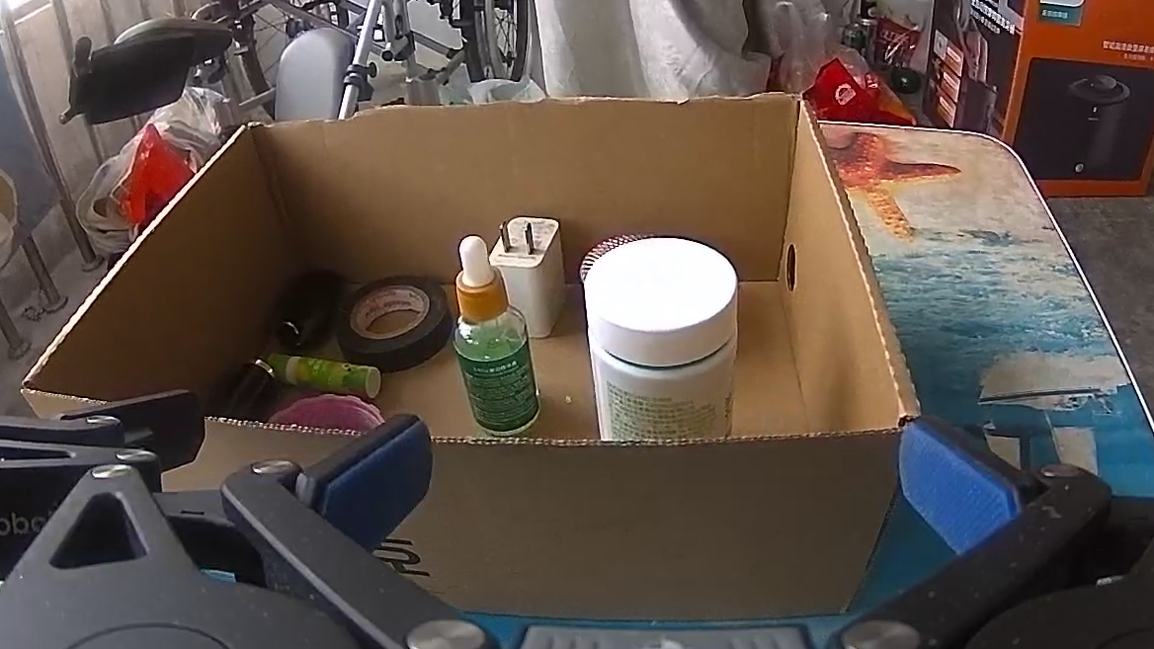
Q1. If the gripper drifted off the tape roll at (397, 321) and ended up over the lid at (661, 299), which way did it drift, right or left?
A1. right

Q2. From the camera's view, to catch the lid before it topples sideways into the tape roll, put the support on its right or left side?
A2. left

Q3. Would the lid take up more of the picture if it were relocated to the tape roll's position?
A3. no

